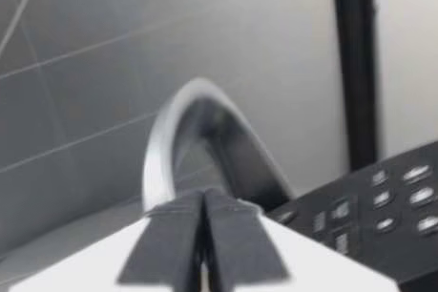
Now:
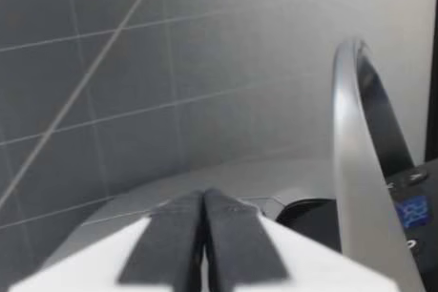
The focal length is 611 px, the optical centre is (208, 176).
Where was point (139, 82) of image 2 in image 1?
[16, 131]
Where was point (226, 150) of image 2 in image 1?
[128, 185]
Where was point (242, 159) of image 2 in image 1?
hidden
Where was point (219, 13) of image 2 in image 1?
[92, 48]
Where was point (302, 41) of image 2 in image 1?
[192, 62]
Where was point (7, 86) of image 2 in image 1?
out of view
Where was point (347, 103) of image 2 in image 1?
[152, 176]
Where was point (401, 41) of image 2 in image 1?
[301, 46]
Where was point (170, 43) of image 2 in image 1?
[43, 86]
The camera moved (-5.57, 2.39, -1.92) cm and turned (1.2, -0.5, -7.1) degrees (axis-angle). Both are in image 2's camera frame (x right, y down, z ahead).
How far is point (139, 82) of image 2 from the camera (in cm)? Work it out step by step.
Same point in image 1: (16, 131)
Lens distortion: small
Without the rotation = (16, 131) rotated by (-1.2, 0.5, 7.1) degrees = (28, 121)
Parallax in x = 28 - 139 = -111 px
Pixels from centre = 28 - 208 = -180 px
Depth = (focal length * move right - pixels from centre * move ahead) / parallax = (611 * (-5.57) - (-180) * (-1.92)) / (-111) = (-3403.27 - 345.6) / (-111) = -3748.87 / (-111) = 33.8 cm
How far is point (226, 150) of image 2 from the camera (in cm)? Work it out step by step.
Same point in image 1: (128, 185)
Lens distortion: small
Without the rotation = (128, 185) rotated by (-1.2, 0.5, 7.1) degrees = (132, 188)
Parallax in x = 132 - 226 = -94 px
Pixels from centre = 132 - 208 = -76 px
Depth = (focal length * move right - pixels from centre * move ahead) / parallax = (611 * (-5.57) - (-76) * (-1.92)) / (-94) = (-3403.27 - 145.92) / (-94) = -3549.19 / (-94) = 37.8 cm
